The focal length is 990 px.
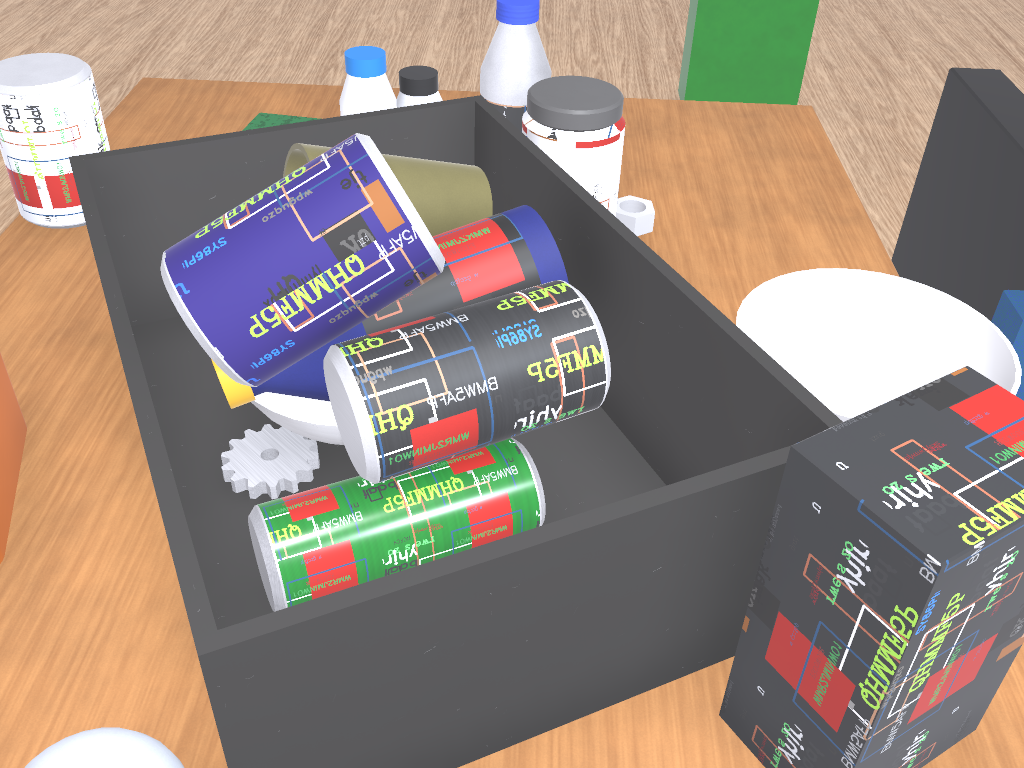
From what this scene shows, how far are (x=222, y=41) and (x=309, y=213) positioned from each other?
3102mm

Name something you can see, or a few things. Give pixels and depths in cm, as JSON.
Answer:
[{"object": "can", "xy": [466, 378], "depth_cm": 43.4}]

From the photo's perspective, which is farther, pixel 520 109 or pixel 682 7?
pixel 682 7

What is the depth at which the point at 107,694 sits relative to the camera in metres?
0.43

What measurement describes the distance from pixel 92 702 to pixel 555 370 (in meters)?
0.25

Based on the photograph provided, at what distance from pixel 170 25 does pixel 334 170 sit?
10.766 ft

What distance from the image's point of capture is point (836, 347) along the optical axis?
0.64 metres

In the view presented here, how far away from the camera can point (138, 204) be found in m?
0.60

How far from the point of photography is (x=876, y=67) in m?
3.20

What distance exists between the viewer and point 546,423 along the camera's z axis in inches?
18.42

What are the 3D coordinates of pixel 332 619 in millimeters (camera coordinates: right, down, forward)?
(-58, 76, 322)

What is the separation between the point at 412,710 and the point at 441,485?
0.386 feet

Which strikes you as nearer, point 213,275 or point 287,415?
point 213,275

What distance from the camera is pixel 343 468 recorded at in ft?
1.78

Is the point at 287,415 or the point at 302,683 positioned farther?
the point at 287,415

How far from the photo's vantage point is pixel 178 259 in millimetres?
431

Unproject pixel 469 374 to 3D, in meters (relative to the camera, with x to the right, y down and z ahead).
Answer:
(-0.019, -0.004, 0.435)

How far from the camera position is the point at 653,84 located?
9.937ft
